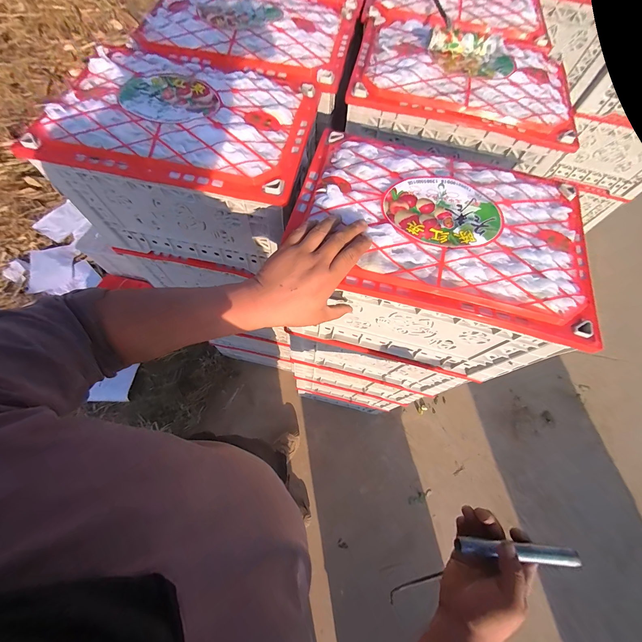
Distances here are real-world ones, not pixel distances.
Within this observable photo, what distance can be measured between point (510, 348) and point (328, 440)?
1048mm

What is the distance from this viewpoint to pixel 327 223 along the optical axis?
0.362 meters

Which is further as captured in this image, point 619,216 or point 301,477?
point 619,216

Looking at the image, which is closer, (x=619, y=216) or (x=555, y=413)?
(x=555, y=413)

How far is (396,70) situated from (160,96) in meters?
0.403

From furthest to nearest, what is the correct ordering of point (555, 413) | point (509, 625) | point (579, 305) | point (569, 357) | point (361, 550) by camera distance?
point (569, 357) > point (555, 413) > point (361, 550) > point (579, 305) > point (509, 625)

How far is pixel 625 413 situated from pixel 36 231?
3.231 metres

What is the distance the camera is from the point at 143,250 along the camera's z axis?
626 millimetres

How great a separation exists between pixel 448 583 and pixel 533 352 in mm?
330

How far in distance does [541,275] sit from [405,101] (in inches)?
14.87

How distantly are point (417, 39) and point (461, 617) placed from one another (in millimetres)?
893

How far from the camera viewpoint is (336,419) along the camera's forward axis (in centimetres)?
131.8

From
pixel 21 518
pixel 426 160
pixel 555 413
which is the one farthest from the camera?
pixel 555 413

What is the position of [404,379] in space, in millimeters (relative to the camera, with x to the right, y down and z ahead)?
(217, 153, 734)

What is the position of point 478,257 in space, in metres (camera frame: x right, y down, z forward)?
(0.205, -0.083, 0.366)

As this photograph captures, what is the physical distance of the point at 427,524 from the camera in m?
1.150

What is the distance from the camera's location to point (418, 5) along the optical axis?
60.4 cm

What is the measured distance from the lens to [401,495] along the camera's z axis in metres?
1.180

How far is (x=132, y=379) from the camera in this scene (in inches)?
48.58

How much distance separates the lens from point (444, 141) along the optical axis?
1.757 ft

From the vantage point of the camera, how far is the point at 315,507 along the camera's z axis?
1.195 metres

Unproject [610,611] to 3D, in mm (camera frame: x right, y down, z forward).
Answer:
(1082, 1087, 1054)

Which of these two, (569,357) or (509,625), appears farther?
(569,357)
